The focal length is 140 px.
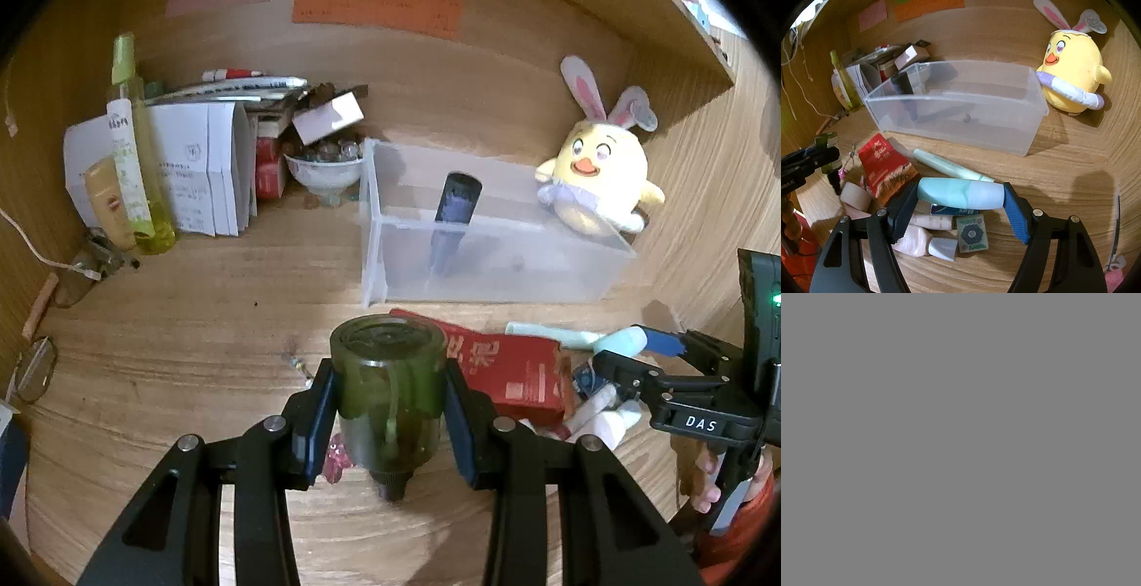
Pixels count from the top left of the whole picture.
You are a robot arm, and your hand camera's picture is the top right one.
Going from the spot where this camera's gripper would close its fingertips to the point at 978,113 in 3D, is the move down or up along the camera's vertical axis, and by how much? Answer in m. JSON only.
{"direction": "up", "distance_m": 0.073}

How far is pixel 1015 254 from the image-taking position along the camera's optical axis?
0.311 feet

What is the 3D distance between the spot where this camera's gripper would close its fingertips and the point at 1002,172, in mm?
59

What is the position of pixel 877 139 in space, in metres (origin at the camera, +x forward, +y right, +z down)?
(0.199, -0.132, -0.017)

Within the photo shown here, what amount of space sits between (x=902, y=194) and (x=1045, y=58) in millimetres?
320

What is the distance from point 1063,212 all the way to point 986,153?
126 millimetres

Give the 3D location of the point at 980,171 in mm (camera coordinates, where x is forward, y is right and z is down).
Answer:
(163, 27, 25)

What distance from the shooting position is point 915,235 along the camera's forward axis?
4.13 inches

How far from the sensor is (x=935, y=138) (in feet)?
0.668

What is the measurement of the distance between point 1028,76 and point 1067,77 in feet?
0.259

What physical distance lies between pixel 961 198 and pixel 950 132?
3.89 inches

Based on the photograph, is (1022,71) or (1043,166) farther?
(1022,71)

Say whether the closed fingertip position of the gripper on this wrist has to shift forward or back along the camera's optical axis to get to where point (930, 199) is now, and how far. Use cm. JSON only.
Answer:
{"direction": "back", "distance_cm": 2.2}

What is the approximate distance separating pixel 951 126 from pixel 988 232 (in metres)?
0.128

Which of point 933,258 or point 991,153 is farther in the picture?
point 991,153

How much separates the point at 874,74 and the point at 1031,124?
0.378m

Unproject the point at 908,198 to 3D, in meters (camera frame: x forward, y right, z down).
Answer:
(0.090, -0.035, 0.035)

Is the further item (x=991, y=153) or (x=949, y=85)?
(x=949, y=85)

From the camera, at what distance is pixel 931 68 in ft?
0.876

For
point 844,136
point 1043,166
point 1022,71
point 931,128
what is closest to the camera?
point 1043,166

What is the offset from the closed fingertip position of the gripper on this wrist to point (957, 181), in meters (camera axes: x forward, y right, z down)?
(-0.016, -0.002, -0.010)

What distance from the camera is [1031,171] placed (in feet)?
0.501

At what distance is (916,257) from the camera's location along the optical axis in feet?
0.334

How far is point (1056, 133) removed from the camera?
0.187m

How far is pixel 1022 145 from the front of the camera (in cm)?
15.4

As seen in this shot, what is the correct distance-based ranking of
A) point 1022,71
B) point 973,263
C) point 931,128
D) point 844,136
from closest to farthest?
point 973,263, point 931,128, point 1022,71, point 844,136

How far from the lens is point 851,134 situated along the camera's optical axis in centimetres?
25.5
